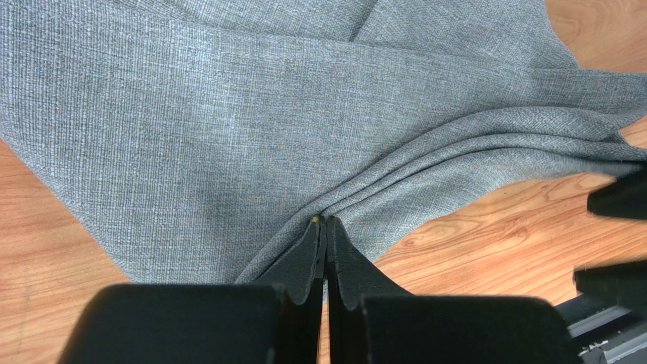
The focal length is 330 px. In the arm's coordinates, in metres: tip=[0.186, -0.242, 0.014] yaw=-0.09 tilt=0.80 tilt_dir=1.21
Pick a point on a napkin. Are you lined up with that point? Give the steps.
Napkin: at (228, 114)
Going straight down, the gripper lands at: (324, 224)
Offset right in the picture ~ -0.042 m
Offset up in the picture ~ 0.049 m
Picture right, in the arm's axes = (cos(yaw), sin(yaw)) = (cos(-0.09), sin(-0.09)) = (0.996, -0.090)
Picture up, in the arm's axes = (-sin(yaw), cos(yaw)) = (0.090, 0.996)
Move = offset right * picture right + offset up * picture up = -0.042 * (0.996, -0.090) + 0.049 * (0.090, 0.996) = (-0.037, 0.053) m
Goal = tip + move = (0.186, -0.242) + (-0.037, 0.053) = (0.149, -0.189) m
Length of the move = sqrt((-0.037)**2 + 0.053**2) = 0.065 m
Lined up (within 0.02 m)? 0.065 >= 0.02, so no
